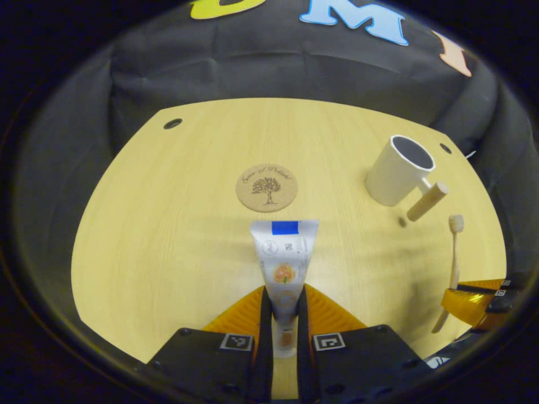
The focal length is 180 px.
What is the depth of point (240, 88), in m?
0.55
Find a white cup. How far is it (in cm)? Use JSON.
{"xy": [405, 164], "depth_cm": 19.1}
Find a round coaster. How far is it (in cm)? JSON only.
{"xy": [268, 181], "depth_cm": 28.8}
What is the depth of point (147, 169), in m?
0.31
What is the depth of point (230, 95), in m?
0.57
